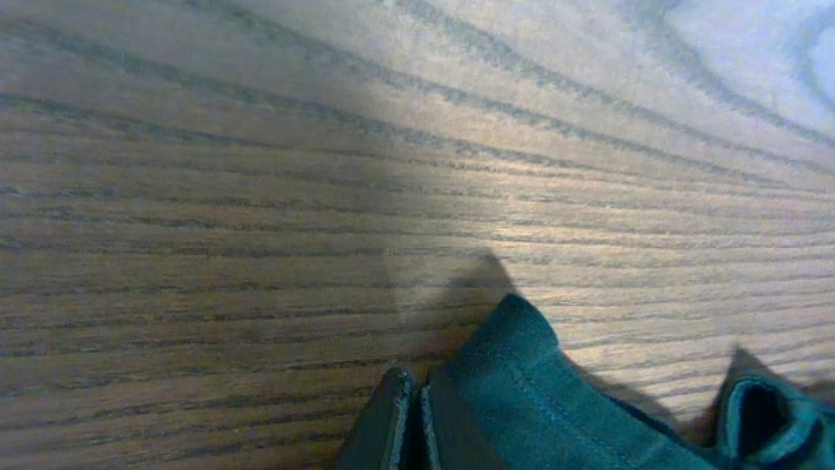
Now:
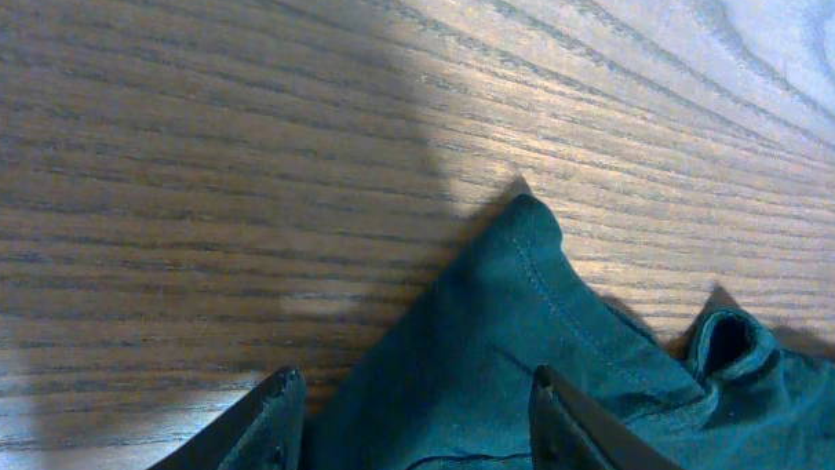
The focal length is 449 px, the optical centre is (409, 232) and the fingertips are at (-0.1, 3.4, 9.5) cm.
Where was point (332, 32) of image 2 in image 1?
[263, 154]
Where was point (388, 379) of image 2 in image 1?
out of view
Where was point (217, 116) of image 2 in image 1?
[140, 264]
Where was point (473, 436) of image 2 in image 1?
out of view
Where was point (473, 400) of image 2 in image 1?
out of view
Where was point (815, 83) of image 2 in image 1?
[810, 113]
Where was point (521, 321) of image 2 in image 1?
[515, 441]
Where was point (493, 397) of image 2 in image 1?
out of view
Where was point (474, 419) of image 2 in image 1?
out of view
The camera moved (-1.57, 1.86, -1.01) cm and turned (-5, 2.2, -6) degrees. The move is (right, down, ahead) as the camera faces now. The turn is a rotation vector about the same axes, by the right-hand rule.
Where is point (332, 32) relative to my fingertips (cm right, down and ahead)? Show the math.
Same point in image 1: (263, 154)
Lens distortion: small
Without the rotation = (263, 154) rotated by (5, -2.2, 6) degrees = (252, 95)
Shift in x = 252 - 332 = -80 px
Pixels from centre = 252 - 409 = -157 px
Depth = (focal length * move right - pixels from centre * move ahead) / shift = (449 * (-1.57) - (-157) * (-1.01)) / (-80) = (-704.93 - 158.57) / (-80) = -863.5 / (-80) = 10.8 cm
Right of the camera = (x - centre x) * depth / focal length = (332 - 409) * 10.8 / 449 = -1.9 cm
Down from the camera = (y - centre y) * depth / focal length = (32 - 232) * 10.8 / 449 = -4.8 cm
Offset = (right, down, depth) - fingertips = (-1.9, -4.8, 10.8) - (-0.1, 3.4, 9.5) = (-1.8, -8.2, 1.3) cm
Between the fingers? no
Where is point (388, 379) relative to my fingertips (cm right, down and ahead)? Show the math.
Same point in image 1: out of view, so can't triangulate
Estimated depth: about 11.1 cm
Right of the camera = (x - centre x) * depth / focal length = (388 - 409) * 11.1 / 449 = -0.5 cm
Down from the camera = (y - centre y) * depth / focal length = (379 - 232) * 11.1 / 449 = 3.6 cm
Offset = (right, down, depth) - fingertips = (-0.5, 3.6, 11.1) - (-0.1, 3.4, 9.5) = (-0.4, 0.2, 1.6) cm
Between the fingers? maybe
